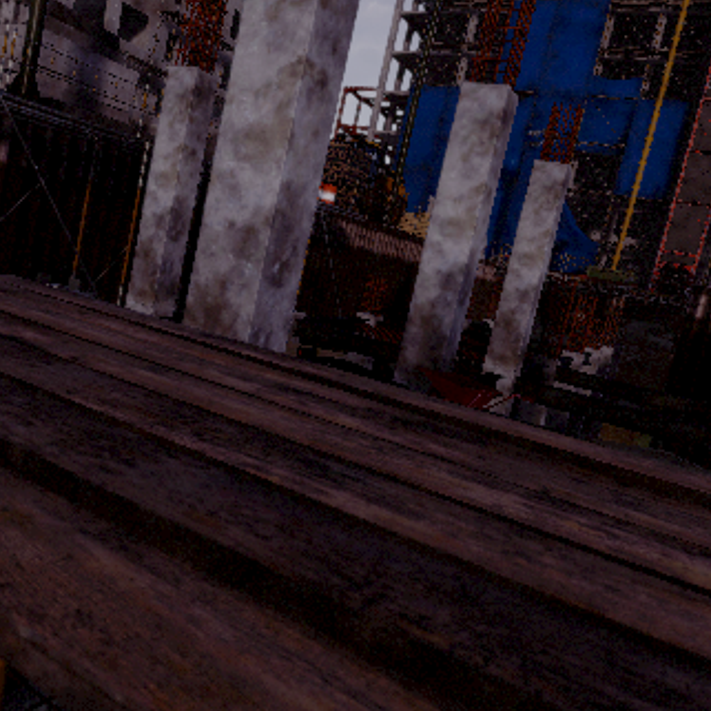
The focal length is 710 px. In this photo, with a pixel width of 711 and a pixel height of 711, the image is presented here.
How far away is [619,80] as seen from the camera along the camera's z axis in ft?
206

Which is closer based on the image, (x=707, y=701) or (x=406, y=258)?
(x=707, y=701)

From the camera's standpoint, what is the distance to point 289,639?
546mm

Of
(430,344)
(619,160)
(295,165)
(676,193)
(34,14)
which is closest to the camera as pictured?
(295,165)

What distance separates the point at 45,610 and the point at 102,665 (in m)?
0.07

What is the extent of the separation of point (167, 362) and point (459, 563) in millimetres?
843

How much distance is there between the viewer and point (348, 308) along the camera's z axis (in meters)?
29.9

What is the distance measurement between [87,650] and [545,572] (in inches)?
19.4

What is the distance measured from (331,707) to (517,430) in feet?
3.65

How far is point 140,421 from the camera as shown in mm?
952

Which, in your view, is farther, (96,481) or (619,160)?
(619,160)

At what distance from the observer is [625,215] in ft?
205

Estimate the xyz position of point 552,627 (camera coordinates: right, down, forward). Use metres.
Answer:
(0.16, 0.23, 0.65)

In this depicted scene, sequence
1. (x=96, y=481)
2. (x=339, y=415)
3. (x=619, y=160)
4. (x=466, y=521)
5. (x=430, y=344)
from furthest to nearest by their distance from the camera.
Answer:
(x=619, y=160), (x=430, y=344), (x=339, y=415), (x=466, y=521), (x=96, y=481)

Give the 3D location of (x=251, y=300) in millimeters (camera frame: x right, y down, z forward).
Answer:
(-772, -407, 5038)

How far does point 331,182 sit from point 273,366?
91.6 ft

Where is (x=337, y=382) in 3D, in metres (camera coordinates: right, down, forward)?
(-0.05, 0.06, 1.63)

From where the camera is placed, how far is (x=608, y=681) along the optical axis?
59cm

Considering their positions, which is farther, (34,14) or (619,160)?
(619,160)

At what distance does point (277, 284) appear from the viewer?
5261 mm

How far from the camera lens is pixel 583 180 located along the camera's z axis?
216ft

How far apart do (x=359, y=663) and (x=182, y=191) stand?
1179 centimetres

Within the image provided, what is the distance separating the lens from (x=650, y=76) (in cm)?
6362
